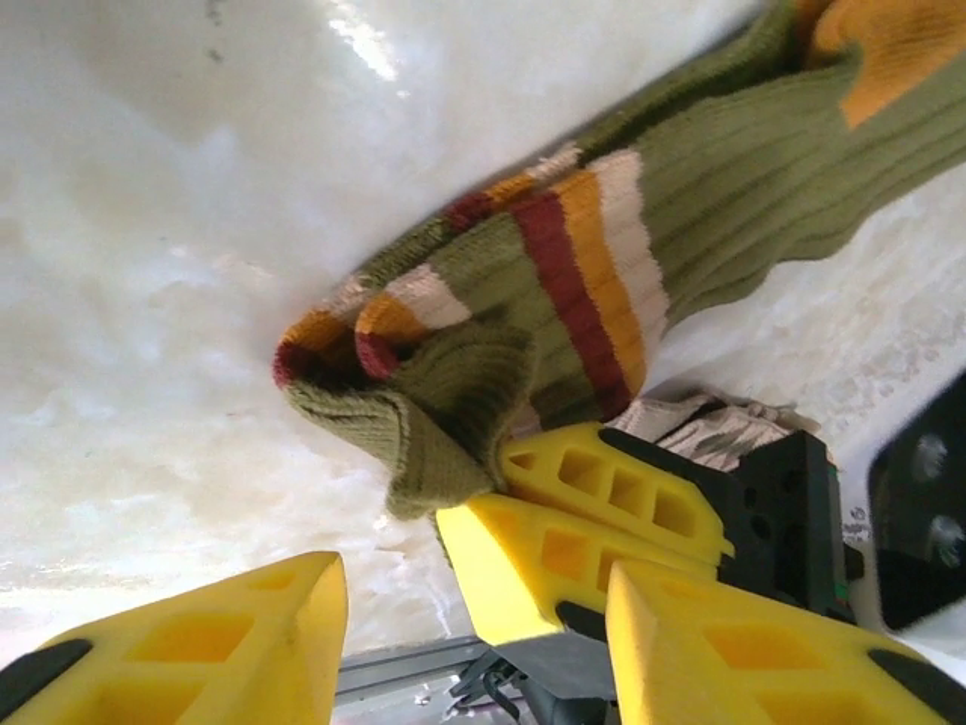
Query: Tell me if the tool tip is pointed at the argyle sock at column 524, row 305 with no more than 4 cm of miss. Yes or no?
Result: Yes.
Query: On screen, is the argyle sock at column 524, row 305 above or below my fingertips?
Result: Above.
